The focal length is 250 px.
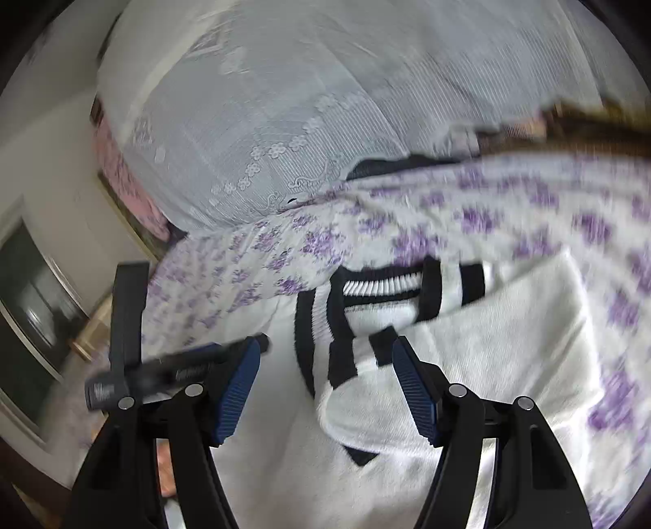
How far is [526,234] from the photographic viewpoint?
0.696 feet

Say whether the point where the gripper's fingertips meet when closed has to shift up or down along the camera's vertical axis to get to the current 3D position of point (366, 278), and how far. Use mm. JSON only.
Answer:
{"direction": "up", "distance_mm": 36}

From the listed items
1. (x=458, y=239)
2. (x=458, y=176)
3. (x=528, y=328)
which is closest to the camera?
(x=528, y=328)

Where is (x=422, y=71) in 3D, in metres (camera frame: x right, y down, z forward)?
(0.171, -0.373, 0.318)

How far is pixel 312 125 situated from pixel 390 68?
220 mm

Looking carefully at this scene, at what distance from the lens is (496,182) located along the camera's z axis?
266mm

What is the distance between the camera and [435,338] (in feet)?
0.635

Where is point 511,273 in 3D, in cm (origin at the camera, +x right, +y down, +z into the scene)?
(17.7, -0.4, 19.6)

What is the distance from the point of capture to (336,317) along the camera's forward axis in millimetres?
284

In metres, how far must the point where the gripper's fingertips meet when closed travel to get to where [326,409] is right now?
0.094

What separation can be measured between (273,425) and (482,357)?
0.193 meters

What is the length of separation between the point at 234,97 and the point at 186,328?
1.817 feet

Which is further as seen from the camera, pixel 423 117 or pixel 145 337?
pixel 145 337

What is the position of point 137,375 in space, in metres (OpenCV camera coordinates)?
(-0.129, 0.066, 0.127)

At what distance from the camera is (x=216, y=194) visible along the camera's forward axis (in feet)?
2.404

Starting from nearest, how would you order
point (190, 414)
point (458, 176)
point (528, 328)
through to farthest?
point (190, 414) → point (528, 328) → point (458, 176)

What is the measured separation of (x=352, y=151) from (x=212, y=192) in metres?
0.486

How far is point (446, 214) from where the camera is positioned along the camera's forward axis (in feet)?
0.968

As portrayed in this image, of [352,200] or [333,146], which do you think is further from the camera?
[333,146]

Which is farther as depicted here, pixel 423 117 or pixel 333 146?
pixel 333 146

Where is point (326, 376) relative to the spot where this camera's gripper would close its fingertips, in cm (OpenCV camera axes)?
(-0.2, 5.2, 8.8)

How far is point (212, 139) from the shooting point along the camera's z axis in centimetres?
58.4

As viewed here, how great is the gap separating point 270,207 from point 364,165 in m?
0.316

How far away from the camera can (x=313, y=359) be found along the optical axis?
25.1cm

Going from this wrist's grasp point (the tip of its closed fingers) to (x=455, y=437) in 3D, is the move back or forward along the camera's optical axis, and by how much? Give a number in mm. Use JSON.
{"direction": "back", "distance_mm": 76}

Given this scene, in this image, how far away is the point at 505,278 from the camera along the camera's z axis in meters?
0.197

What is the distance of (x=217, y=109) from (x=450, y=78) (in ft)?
1.832
